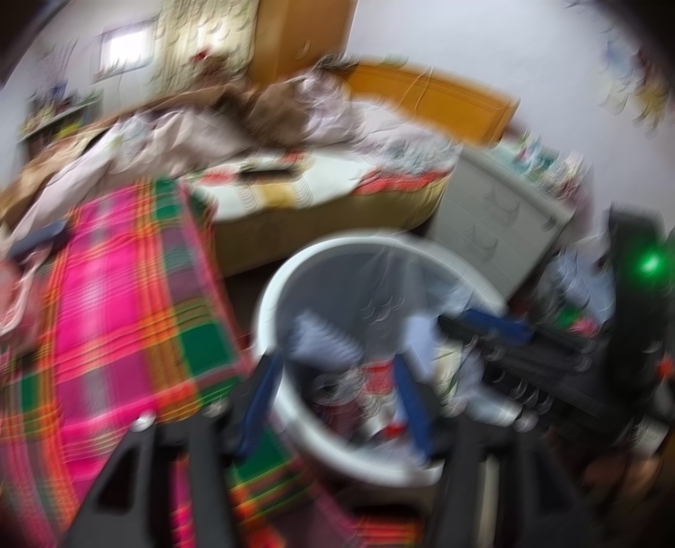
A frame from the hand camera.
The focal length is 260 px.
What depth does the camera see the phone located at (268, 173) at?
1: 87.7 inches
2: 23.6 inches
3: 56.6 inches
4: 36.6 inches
2
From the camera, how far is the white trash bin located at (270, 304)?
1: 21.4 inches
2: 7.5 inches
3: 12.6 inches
2
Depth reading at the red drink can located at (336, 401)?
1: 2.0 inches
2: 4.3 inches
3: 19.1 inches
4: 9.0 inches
4
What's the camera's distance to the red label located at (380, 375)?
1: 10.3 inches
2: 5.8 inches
1
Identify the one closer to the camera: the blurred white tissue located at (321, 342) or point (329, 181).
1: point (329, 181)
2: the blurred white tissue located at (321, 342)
2
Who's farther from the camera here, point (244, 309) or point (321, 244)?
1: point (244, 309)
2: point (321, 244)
1
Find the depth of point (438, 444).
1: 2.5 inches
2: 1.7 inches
1
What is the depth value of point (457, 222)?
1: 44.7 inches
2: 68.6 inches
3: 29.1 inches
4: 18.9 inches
3
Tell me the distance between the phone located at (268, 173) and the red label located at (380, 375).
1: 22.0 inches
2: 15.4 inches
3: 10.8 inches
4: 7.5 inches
1
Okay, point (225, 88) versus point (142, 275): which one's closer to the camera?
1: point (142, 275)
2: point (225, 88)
1
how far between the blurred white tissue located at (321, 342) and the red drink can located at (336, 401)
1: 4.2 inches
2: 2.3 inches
2
